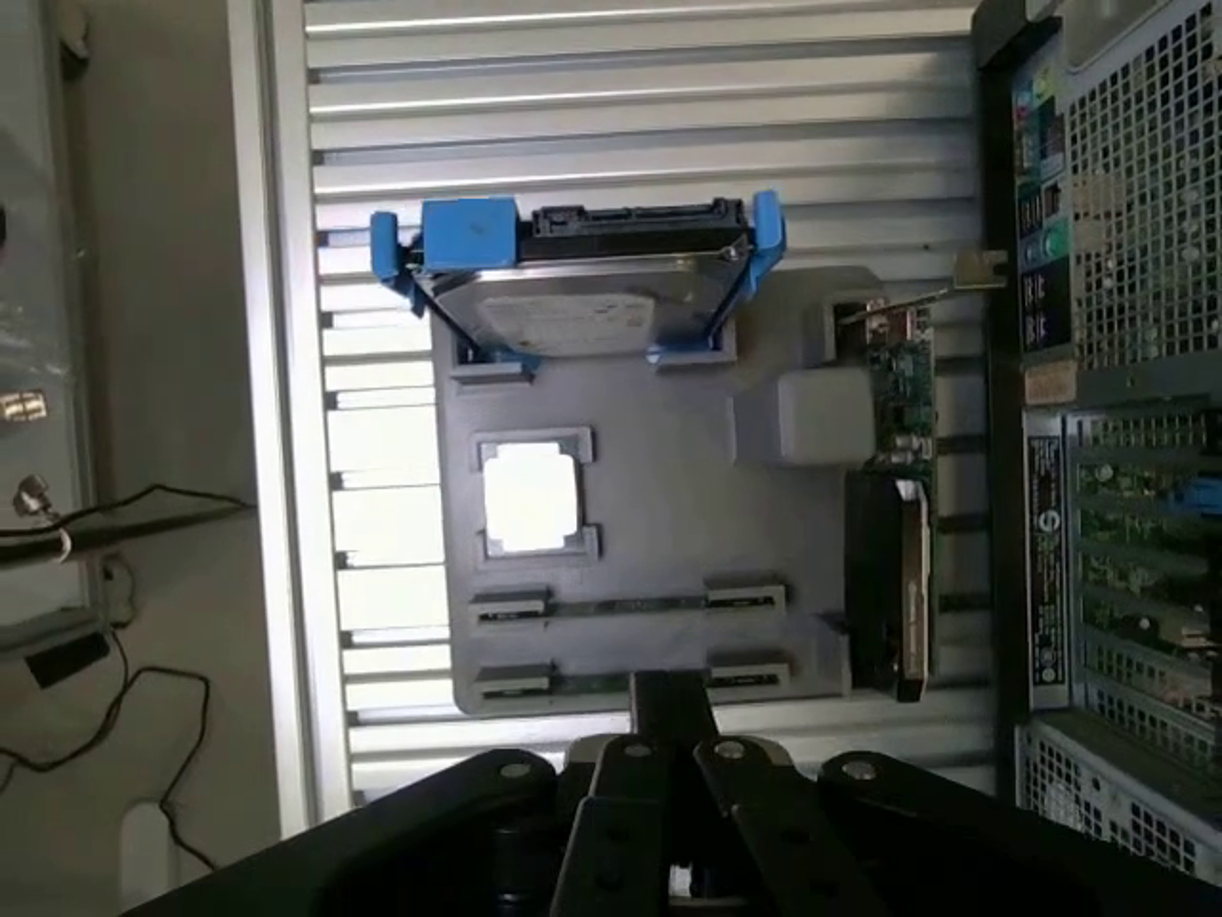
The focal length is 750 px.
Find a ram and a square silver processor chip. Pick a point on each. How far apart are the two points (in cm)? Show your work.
Ram: pixel (629, 604), depth ~ 36.2 cm
Square silver processor chip: pixel (531, 497), depth ~ 35.1 cm
Gap in the image plane ~ 6.9 cm
Depth gap = 36.2 - 35.1 = 1.1 cm
Straight-line distance = sqrt(gap in the image plane**2 + depth gap**2) = sqrt(6.9**2 + 1.1**2) = 7.0 cm
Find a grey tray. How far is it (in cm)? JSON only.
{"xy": [650, 516], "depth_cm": 36.4}
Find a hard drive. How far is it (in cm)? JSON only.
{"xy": [573, 308], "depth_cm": 26.0}
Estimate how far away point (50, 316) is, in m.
1.110
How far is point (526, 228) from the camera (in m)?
0.218
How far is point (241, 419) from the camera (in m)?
1.209
